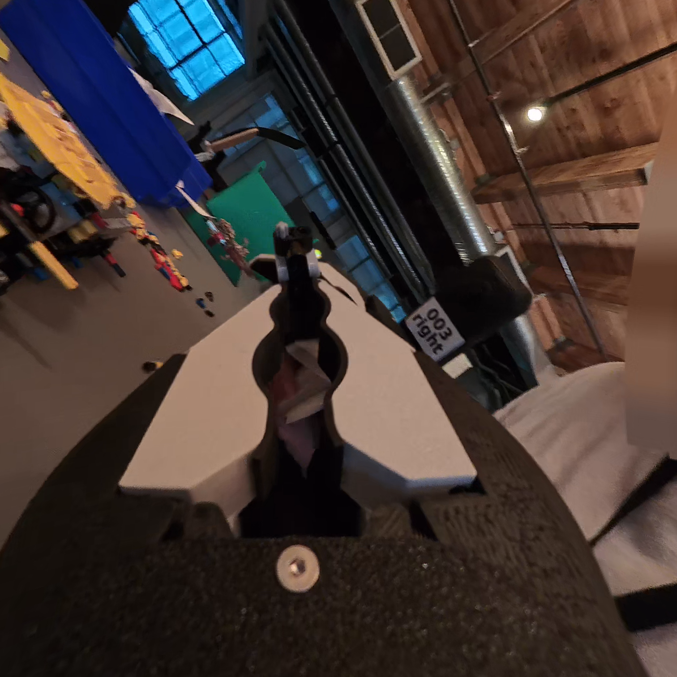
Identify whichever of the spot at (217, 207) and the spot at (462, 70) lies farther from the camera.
The spot at (462, 70).

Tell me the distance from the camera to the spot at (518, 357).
Roughly 4.79 m.

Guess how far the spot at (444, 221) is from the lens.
Roughly 4.12 m.

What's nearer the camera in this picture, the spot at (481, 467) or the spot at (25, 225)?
The spot at (481, 467).

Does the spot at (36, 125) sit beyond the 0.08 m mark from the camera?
Yep.

